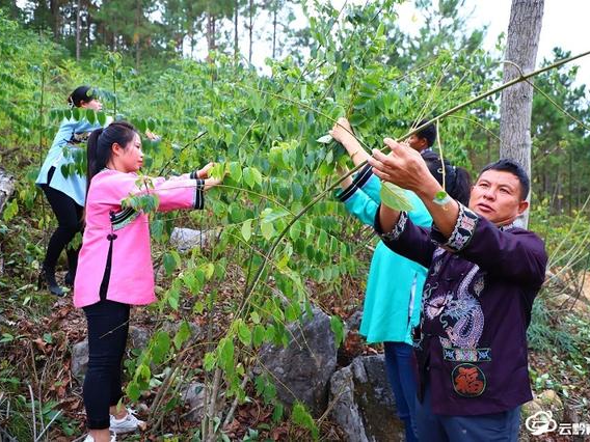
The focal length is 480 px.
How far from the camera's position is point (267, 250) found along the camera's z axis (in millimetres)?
2238

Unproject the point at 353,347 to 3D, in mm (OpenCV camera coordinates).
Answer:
(469, 1009, 3800)

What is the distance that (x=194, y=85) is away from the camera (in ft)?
14.3

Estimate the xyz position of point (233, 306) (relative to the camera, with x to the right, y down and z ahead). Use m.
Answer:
(-0.33, 0.46, 2.54)

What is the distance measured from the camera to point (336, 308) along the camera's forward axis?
13.8 feet

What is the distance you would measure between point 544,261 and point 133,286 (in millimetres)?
1835

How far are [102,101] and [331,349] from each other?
2.29 metres

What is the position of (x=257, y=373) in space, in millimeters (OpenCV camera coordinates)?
(-263, 1055, 3302)

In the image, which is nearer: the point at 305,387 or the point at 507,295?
the point at 507,295

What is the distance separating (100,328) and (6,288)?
2.05 m

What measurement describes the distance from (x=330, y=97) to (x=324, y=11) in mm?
394

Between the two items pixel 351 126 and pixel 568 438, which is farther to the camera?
pixel 568 438

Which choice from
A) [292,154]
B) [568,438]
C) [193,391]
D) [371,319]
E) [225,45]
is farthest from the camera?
[225,45]

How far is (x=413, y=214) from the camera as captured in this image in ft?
7.46

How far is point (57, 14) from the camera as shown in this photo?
1789 cm

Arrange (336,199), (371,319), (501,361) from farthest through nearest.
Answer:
(371,319) > (336,199) > (501,361)

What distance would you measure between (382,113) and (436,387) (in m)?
1.27

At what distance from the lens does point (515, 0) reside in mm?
3545

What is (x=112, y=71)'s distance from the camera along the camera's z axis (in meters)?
2.69

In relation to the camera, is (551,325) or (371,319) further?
(551,325)

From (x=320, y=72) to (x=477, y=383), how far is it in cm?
162

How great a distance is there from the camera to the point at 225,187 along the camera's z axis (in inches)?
77.2

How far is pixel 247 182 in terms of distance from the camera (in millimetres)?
1656
